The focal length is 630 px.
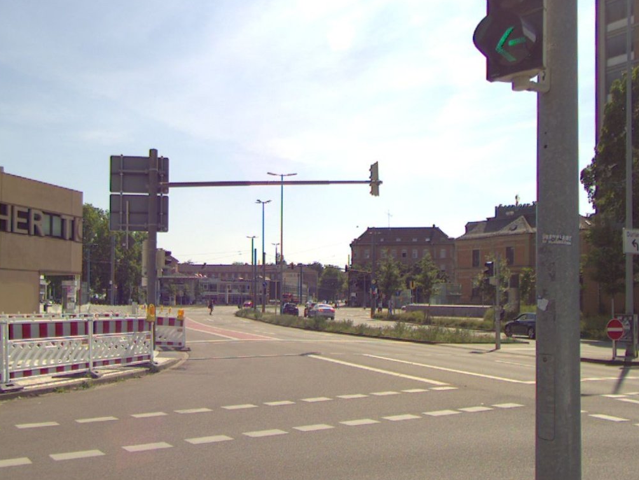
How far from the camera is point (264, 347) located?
1879cm

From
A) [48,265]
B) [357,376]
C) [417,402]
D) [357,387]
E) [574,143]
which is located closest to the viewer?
[574,143]

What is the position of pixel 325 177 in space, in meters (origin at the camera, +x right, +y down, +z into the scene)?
(0.13, -2.06, 22.17)

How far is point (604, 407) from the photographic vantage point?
9285 millimetres

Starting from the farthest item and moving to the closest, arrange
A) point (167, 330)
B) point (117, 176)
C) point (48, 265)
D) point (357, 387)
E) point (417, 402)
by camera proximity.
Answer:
point (48, 265) > point (167, 330) > point (117, 176) > point (357, 387) > point (417, 402)

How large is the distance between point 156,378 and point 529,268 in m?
9.60

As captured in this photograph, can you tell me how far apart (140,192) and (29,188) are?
15.2 meters

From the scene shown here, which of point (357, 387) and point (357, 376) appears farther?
point (357, 376)

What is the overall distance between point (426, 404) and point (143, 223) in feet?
43.5

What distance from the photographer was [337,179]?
22.4 metres

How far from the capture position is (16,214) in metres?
30.6

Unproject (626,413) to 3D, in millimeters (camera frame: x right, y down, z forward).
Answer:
(3995, 2212, 8802)

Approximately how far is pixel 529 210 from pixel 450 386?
801 cm

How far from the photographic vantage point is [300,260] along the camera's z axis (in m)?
76.9

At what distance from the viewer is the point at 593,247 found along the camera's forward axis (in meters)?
37.6

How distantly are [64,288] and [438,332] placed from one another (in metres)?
30.1

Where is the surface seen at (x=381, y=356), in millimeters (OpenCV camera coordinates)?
(1574, 2961, 16699)

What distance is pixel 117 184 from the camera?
19.7 meters

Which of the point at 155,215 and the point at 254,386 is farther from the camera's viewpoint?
the point at 155,215

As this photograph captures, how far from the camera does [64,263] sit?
3416 centimetres

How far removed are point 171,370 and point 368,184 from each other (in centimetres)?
1212

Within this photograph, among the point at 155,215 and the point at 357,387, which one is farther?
the point at 155,215

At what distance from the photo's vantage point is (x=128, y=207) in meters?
19.7
